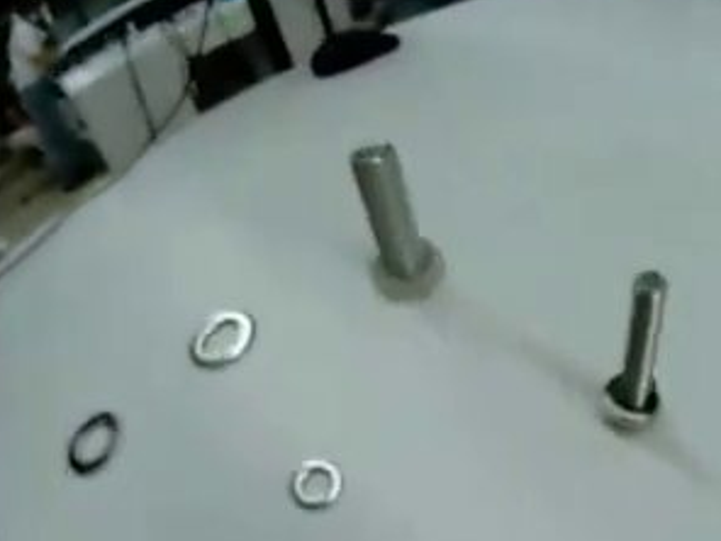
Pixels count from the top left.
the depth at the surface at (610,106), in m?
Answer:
0.331
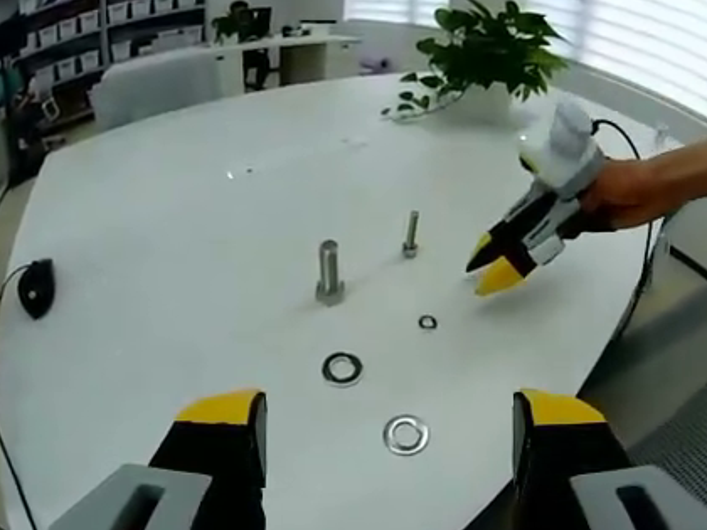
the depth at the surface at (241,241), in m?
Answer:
0.445
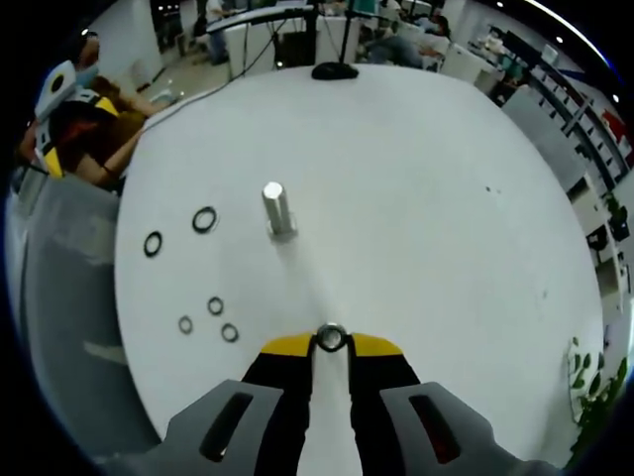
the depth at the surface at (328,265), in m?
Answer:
0.205
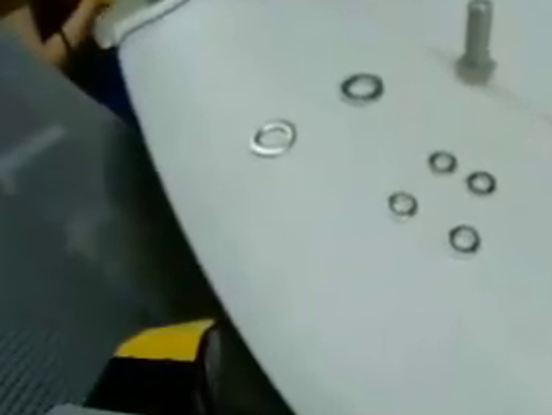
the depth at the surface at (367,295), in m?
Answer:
0.210
